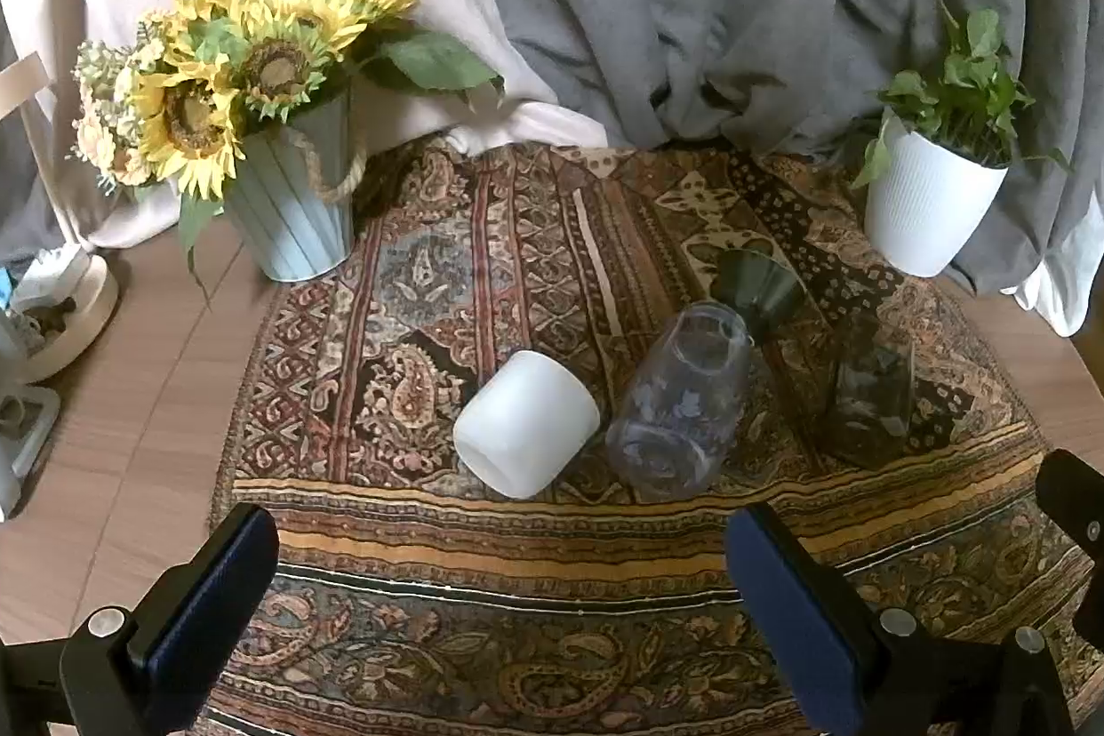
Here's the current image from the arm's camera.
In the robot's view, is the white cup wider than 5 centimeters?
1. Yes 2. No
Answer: 1
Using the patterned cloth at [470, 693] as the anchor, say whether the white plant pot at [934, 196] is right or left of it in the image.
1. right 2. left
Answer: 1
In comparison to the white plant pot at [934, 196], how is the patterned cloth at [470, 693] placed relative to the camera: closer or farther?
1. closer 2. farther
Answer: 1
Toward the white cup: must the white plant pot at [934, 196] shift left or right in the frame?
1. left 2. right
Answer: 1
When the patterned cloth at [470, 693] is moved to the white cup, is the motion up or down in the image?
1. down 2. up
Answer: 2
